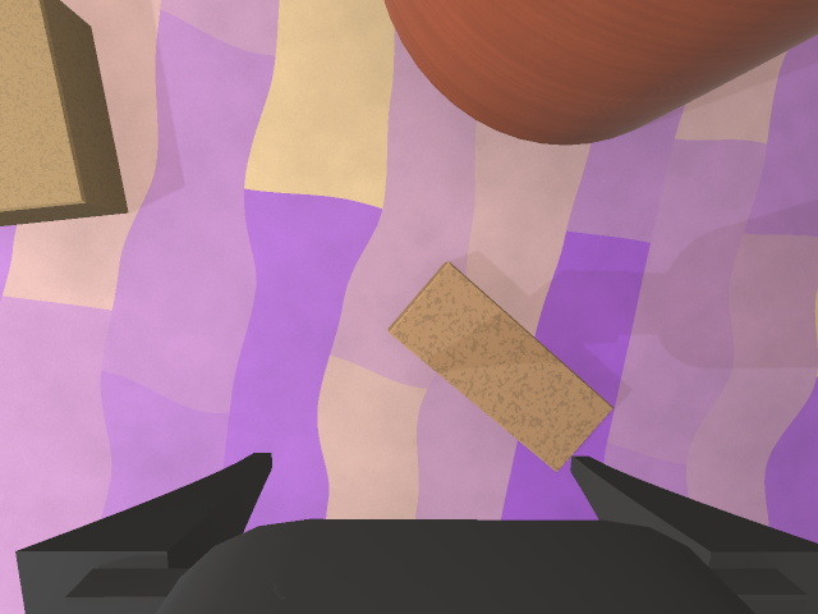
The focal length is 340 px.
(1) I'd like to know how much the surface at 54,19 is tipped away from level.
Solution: ~90°
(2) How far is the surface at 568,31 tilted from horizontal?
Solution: ~89°
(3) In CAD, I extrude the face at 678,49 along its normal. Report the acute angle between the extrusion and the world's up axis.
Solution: ~89°
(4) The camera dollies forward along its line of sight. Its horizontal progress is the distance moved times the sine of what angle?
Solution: ~7°
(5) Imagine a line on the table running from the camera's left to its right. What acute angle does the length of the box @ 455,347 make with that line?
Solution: ~41°
